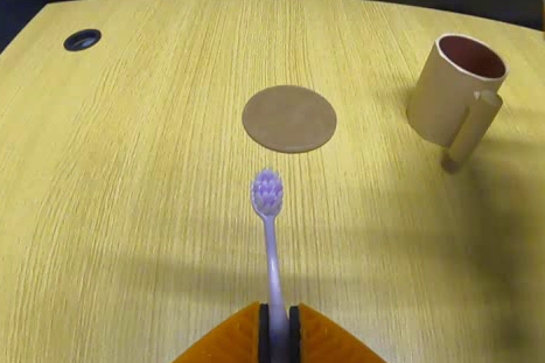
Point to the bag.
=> I don't see the bag anywhere in the frame.
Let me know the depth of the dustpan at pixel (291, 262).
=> I'd need a view that shows the dustpan, and this one doesn't.
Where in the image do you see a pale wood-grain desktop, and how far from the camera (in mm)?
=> (99, 256), 255 mm
